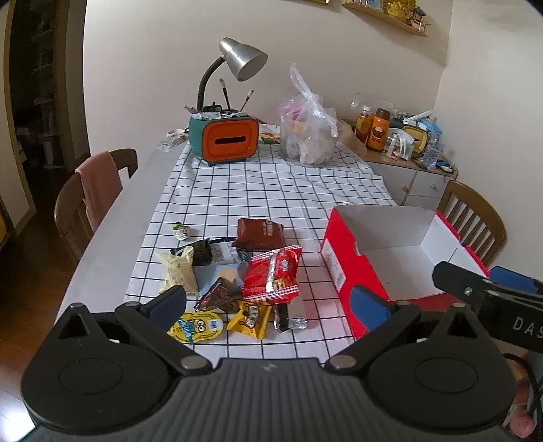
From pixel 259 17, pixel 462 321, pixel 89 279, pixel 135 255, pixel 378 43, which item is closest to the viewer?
pixel 462 321

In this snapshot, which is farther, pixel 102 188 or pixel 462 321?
pixel 102 188

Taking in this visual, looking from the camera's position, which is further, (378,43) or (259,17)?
(378,43)

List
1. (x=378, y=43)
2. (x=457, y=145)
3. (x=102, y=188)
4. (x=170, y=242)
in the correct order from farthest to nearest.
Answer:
1. (x=457, y=145)
2. (x=378, y=43)
3. (x=102, y=188)
4. (x=170, y=242)

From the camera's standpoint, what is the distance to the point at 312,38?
0.90 metres

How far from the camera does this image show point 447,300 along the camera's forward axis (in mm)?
299

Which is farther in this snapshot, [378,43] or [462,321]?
[378,43]

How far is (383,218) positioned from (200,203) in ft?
1.35

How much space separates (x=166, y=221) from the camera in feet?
1.70

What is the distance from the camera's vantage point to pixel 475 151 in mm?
883

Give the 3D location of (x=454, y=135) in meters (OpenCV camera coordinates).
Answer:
(0.979, -0.484, 1.016)

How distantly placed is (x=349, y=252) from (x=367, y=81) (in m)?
1.06

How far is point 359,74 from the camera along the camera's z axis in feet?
3.33

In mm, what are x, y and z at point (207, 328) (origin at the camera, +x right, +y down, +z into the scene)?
(-87, 143, 329)

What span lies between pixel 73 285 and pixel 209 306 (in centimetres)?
26.5

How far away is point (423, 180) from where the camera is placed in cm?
102.8

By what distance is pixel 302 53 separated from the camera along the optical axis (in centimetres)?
93.7

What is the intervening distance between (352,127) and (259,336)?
1.03 meters

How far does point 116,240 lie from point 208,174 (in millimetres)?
337

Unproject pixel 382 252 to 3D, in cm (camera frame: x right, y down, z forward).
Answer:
(24.8, 5.5, 51.7)

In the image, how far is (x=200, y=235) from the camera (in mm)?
499

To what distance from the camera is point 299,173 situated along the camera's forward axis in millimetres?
773

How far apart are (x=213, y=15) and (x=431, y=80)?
46.28 inches
